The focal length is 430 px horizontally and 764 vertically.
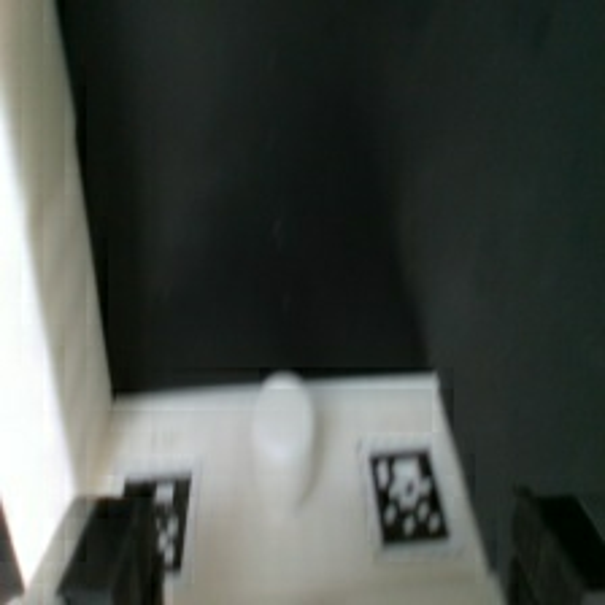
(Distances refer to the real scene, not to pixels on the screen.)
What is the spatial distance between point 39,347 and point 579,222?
16.3 cm

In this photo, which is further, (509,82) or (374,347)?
(374,347)

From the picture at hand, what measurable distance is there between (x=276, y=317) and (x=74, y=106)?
0.224 ft

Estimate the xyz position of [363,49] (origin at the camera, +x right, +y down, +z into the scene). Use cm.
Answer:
(1.6, -3.9, 11.9)

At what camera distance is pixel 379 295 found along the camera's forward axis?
0.14 metres

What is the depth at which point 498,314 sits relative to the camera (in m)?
0.15

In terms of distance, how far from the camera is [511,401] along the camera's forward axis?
0.545ft

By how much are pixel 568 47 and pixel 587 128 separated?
0.02m

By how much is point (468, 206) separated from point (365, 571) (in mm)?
72

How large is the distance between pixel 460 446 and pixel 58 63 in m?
0.15

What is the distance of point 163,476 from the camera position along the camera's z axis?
0.12 meters

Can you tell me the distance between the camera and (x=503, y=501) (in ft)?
0.60

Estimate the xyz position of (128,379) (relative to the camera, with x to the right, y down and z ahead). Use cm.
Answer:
(-6.1, 1.6, 14.5)

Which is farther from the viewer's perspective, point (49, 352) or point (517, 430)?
point (517, 430)

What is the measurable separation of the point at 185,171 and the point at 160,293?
0.03m

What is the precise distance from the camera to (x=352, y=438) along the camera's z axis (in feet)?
0.47

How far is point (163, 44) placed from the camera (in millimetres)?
114

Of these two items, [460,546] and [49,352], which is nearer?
[49,352]

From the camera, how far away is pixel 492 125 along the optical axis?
0.13 metres

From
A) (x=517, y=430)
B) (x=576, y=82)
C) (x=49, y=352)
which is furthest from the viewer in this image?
(x=517, y=430)

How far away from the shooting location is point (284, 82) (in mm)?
120

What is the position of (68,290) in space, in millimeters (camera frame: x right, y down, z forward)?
(-64, -1, 116)

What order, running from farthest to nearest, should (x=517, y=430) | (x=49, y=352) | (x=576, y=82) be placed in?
(x=517, y=430), (x=576, y=82), (x=49, y=352)
